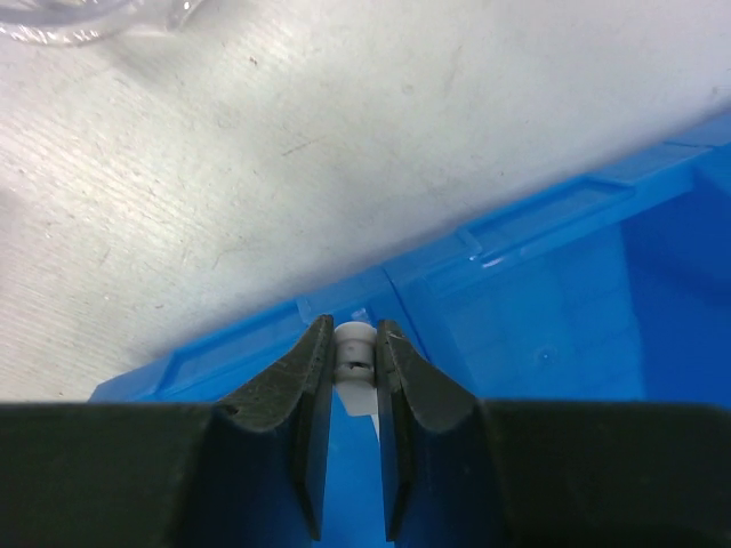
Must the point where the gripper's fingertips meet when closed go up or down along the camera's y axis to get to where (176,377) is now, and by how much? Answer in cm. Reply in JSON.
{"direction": "down", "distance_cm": 2.8}

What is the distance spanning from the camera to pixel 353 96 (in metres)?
0.213

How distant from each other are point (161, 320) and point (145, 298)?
14mm

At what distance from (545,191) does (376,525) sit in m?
0.251

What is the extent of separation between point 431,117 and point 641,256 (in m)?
0.144

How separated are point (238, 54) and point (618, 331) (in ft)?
0.897

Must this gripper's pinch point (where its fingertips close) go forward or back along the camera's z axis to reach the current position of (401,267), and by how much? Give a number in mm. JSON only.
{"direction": "forward", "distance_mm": 57}

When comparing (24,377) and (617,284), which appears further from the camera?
(617,284)

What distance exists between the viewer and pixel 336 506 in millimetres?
302

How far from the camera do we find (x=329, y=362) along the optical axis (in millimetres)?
116

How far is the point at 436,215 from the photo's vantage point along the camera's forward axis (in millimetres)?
242

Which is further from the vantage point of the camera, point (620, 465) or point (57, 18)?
point (57, 18)

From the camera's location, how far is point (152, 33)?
0.189 m

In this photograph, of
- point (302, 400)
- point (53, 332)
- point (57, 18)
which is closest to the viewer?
point (302, 400)

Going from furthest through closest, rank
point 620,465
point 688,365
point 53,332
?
point 688,365 → point 53,332 → point 620,465

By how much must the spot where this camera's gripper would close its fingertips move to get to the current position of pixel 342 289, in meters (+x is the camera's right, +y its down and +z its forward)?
(-0.007, -0.011, 0.060)

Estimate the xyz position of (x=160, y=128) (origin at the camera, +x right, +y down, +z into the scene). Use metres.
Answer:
(-0.092, -0.066, 0.204)

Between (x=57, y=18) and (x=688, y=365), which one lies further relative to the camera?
(x=688, y=365)

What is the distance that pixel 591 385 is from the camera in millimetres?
300

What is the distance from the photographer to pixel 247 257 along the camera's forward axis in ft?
0.764

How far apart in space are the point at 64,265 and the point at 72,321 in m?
0.031

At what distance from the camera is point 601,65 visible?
0.227 m

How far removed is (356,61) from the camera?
0.207m

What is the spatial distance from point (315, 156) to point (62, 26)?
0.116 meters

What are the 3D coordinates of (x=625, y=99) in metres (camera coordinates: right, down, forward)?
(0.139, -0.091, 0.235)

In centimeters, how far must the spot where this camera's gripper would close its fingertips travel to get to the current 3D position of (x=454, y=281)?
6.2

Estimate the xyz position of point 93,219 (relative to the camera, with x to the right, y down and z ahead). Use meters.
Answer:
(-0.129, -0.025, 0.213)
